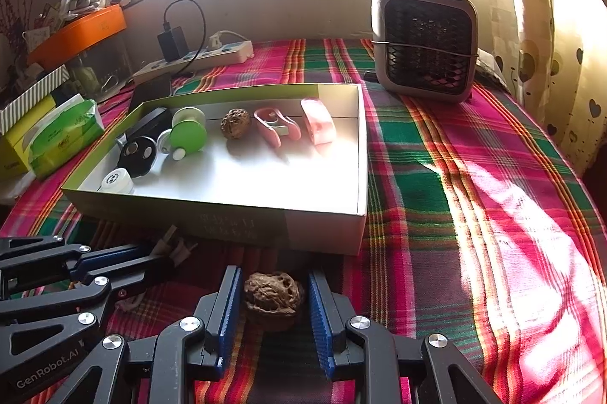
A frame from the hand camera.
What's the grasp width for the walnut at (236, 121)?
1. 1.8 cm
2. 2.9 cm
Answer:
2.
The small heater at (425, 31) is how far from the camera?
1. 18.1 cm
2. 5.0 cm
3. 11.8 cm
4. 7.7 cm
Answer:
1.
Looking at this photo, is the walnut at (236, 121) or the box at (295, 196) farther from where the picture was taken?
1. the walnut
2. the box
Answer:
1.
